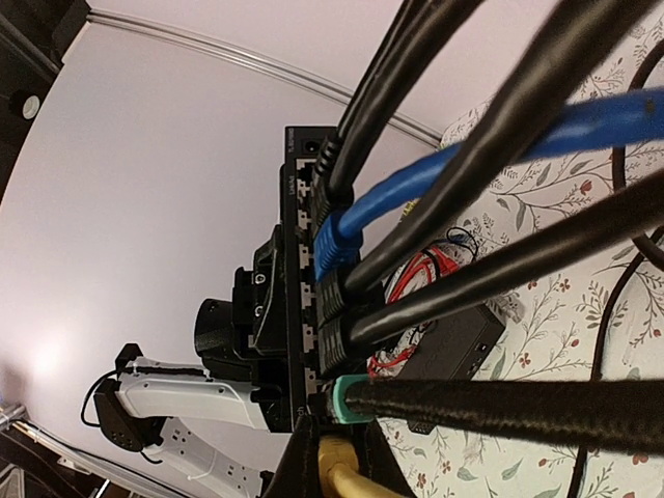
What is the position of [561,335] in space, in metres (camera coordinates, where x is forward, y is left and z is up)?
(0.245, -0.189, -0.073)

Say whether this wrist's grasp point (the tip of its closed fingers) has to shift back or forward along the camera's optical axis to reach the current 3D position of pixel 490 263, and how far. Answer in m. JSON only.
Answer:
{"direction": "back", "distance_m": 0.043}

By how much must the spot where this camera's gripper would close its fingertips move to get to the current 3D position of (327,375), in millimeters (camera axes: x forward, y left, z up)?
(1, 3, 17)

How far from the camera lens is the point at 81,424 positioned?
630 mm

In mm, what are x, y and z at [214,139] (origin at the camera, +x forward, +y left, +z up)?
(704, 255, 230)

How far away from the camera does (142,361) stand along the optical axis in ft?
1.181

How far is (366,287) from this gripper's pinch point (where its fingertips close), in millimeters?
45

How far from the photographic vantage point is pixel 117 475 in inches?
24.61

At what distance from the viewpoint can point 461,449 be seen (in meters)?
0.299

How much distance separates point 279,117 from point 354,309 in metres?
0.721

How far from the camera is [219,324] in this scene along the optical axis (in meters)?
0.281

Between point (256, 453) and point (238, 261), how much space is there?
0.443 meters

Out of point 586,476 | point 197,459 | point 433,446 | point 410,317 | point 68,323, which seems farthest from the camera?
point 68,323

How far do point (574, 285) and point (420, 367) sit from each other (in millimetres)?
216

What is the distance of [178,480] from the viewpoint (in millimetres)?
669

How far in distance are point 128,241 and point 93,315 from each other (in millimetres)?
189

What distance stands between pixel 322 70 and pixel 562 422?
770 millimetres

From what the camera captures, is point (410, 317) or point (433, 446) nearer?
point (410, 317)

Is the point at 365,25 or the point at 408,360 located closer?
the point at 408,360

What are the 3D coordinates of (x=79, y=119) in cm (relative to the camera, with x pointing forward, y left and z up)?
(64.4, 59.5, 29.8)

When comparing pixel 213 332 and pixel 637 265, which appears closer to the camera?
pixel 637 265

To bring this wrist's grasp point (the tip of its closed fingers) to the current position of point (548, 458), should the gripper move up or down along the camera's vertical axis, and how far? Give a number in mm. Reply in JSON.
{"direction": "down", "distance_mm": 107}

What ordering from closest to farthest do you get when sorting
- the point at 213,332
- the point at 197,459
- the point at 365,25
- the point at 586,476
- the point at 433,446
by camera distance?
the point at 586,476 < the point at 213,332 < the point at 433,446 < the point at 197,459 < the point at 365,25

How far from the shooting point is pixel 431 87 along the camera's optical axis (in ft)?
1.989

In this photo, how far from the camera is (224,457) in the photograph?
17.49 inches

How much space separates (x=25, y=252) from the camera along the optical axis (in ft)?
2.018

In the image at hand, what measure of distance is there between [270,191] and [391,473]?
2.286 ft
